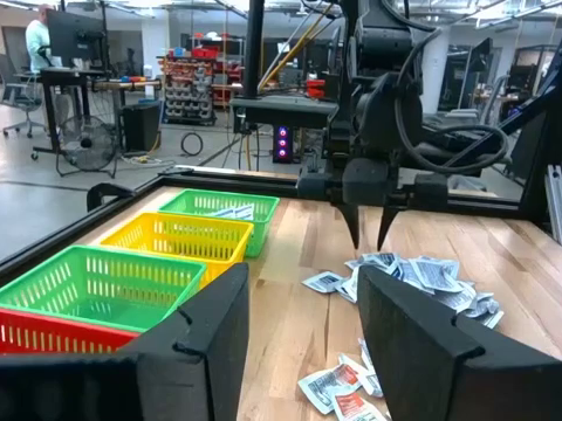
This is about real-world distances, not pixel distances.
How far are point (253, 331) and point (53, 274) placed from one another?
203 millimetres

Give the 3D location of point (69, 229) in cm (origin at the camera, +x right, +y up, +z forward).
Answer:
(-30.2, -2.8, 53.2)

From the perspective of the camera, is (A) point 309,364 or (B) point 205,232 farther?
(B) point 205,232

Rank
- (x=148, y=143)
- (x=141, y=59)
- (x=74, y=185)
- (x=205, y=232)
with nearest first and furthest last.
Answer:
(x=205, y=232) → (x=74, y=185) → (x=148, y=143) → (x=141, y=59)

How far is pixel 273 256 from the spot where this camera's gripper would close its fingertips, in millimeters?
420

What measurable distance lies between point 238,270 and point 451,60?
14.667 feet

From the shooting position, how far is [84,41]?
3461 millimetres

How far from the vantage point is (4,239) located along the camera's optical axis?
87.08 inches

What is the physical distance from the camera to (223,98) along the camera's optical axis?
4731mm

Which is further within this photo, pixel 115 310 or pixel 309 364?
pixel 115 310

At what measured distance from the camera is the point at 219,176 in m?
0.829

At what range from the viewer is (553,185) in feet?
2.231

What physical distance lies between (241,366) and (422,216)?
0.682 meters

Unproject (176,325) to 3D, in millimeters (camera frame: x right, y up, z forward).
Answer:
(-19, -21, 68)

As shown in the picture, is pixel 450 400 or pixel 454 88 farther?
pixel 454 88

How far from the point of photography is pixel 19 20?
4.569 meters

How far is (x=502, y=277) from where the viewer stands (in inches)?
20.03

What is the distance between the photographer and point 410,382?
0.248 feet

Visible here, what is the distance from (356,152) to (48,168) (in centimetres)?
395.1

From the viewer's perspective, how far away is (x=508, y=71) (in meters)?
3.832

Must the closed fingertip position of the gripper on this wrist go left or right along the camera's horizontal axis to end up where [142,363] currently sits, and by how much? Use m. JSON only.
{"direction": "left", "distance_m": 0.021}

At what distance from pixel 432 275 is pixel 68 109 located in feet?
13.302

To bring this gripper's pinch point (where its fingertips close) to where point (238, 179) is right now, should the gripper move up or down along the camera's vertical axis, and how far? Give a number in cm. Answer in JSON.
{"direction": "up", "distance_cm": 8.7}

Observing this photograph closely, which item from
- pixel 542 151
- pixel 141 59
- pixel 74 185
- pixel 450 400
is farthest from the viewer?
pixel 141 59

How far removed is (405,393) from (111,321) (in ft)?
1.203

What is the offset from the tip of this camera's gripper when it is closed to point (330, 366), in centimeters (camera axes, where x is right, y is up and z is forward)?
(3.6, -11.7, 22.2)

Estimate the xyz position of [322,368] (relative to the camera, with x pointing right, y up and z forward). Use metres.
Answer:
(0.036, -0.138, 0.328)
